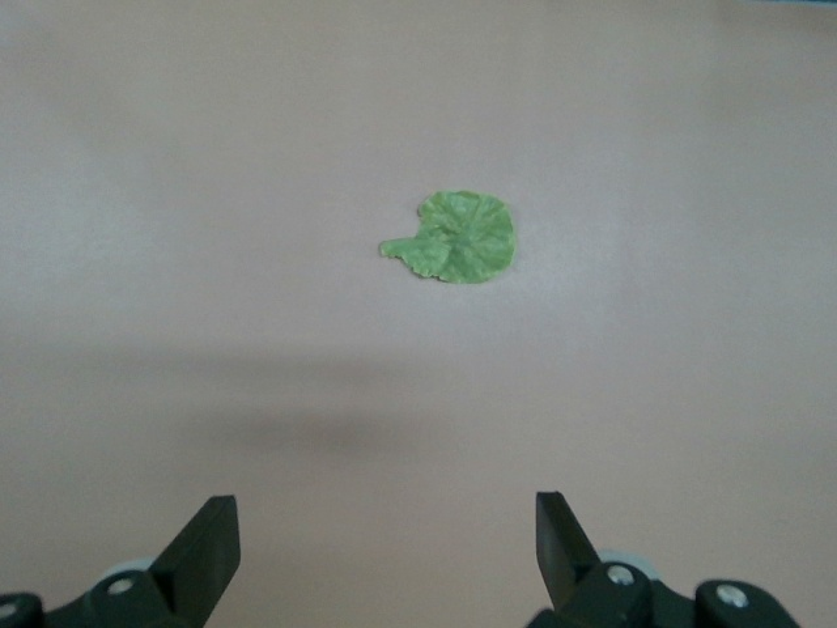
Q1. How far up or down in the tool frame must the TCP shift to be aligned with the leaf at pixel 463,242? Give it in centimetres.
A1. up 9.4

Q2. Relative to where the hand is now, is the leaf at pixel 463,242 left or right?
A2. right

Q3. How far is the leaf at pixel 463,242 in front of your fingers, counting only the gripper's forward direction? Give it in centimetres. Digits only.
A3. 41.5

